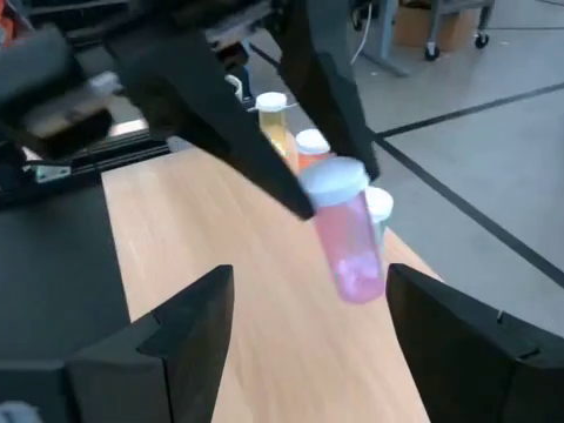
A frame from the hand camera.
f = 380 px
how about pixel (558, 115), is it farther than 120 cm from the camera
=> yes
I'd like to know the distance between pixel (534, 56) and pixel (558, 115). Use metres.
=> Close to 1.082 m.
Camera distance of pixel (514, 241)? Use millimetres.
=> I'd estimate 1640 mm.
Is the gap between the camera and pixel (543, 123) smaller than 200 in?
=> yes
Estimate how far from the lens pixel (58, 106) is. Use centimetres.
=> 13.0 cm, roughly.
